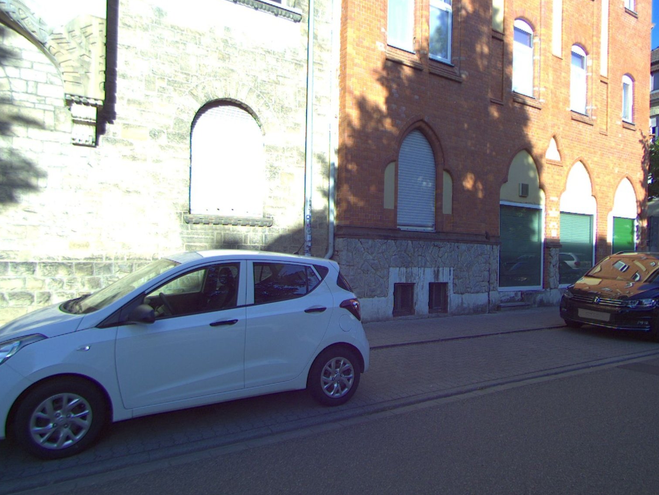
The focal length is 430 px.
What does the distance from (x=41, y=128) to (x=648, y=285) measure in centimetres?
1061

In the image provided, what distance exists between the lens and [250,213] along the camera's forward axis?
7.74 meters

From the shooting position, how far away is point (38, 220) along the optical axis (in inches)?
241

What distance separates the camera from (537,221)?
40.9 ft

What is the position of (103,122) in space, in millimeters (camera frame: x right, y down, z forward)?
(-3477, -1849, 6537)

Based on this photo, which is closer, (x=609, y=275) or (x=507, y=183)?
(x=609, y=275)

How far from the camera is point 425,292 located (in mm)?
10474

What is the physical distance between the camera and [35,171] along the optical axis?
609cm

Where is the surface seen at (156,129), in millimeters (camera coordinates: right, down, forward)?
(-2826, -1839, 6932)

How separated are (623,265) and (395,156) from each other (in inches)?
239

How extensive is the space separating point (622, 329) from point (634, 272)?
1.99 m

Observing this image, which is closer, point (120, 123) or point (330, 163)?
point (120, 123)

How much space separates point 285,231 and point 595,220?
1103 centimetres

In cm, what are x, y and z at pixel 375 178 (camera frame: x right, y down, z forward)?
(95, -139, 890)

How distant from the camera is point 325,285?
4.38m

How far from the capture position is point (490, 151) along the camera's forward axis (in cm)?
1117

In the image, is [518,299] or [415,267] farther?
[518,299]

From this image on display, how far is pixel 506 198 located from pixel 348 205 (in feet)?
17.8

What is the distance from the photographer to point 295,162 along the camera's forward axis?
8269 mm

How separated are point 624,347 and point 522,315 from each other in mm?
2728

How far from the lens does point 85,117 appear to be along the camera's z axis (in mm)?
6266

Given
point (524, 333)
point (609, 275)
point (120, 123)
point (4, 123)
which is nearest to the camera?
point (4, 123)

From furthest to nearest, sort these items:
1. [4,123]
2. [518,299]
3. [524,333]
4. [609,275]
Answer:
[518,299] > [609,275] > [524,333] > [4,123]
